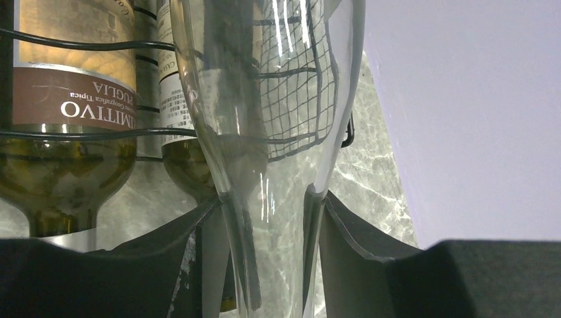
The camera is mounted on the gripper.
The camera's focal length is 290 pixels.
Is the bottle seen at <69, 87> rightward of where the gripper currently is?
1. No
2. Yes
1
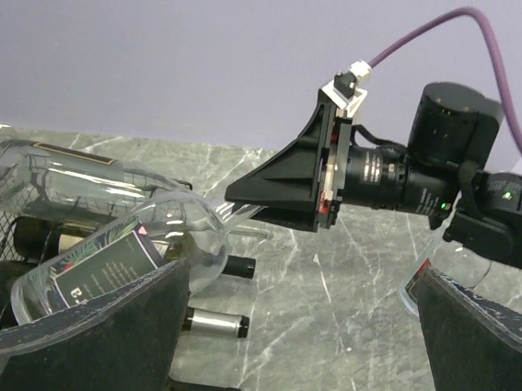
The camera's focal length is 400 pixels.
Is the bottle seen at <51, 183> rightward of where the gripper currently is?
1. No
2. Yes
1
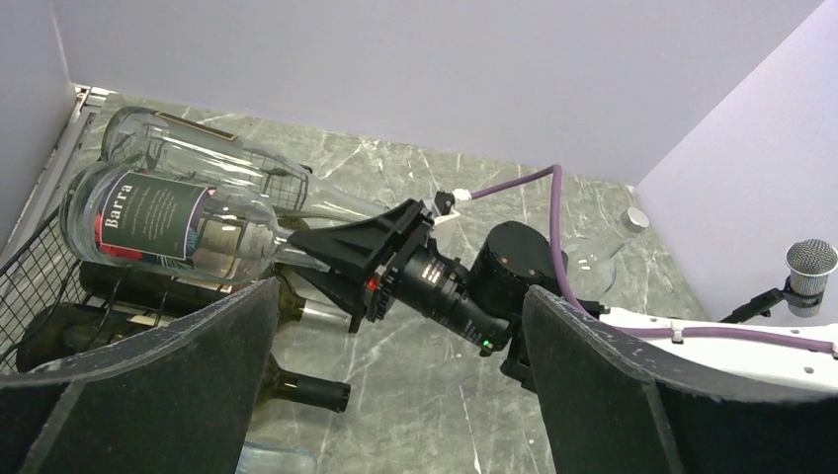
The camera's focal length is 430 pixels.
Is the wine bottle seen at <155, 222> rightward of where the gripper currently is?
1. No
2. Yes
1
